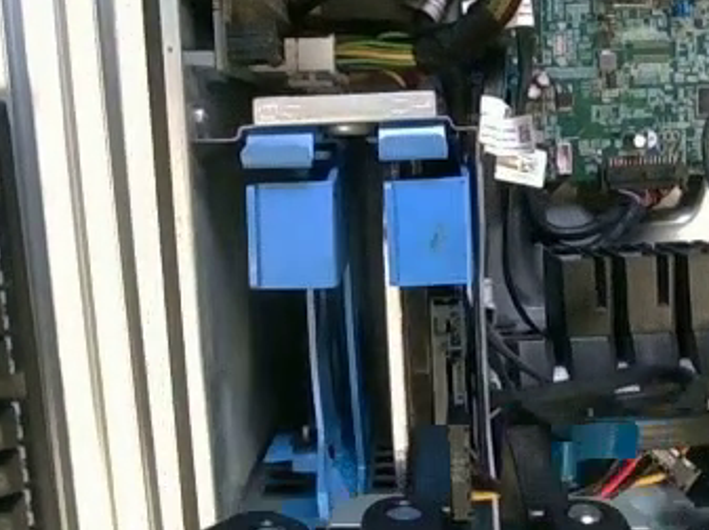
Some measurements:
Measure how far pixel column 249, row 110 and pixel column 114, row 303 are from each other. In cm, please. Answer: 17.9
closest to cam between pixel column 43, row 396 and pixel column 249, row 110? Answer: pixel column 249, row 110
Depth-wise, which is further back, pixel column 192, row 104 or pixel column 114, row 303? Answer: pixel column 114, row 303
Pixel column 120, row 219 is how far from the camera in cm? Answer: 37.4
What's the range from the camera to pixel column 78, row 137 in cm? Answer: 36.9
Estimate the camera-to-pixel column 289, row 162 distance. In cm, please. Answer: 19.9
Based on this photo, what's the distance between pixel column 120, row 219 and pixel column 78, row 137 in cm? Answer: 4.0
